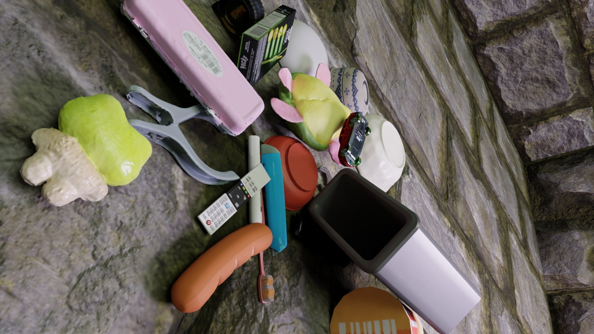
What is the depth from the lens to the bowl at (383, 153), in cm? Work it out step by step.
Edge pixels: (388, 120), (377, 187)
Real span parallel to the image plane ≈ 14.6 cm
Span in pixels = √((388 − 377)² + (187 − 120)²) = 68 px
Focal length ≈ 430 px
Depth = focal length × real span ÷ span in pixels = 430 × 14.6 ÷ 68 = 92.3 cm
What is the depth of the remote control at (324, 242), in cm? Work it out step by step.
Edge pixels: (296, 213), (344, 267)
Real span parallel to the image plane ≈ 11.5 cm
Span in pixels = √((344 − 296)² + (267 − 213)²) = 72 px
Depth = focal length × real span ÷ span in pixels = 430 × 11.5 ÷ 72 = 68.7 cm
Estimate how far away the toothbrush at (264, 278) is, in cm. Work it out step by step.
Edge pixels: (261, 192), (268, 302)
Real span parallel to the image plane ≈ 14.9 cm
Span in pixels = √((268 − 261)² + (302 − 192)²) = 110 px
Depth = focal length × real span ÷ span in pixels = 430 × 14.9 ÷ 110 = 58.2 cm
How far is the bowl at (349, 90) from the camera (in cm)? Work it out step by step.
Edge pixels: (351, 67), (351, 112)
Real span parallel to the image plane ≈ 8.8 cm
Span in pixels = 112 − 67 = 45 px
Depth = focal length × real span ÷ span in pixels = 430 × 8.8 ÷ 45 = 84.1 cm
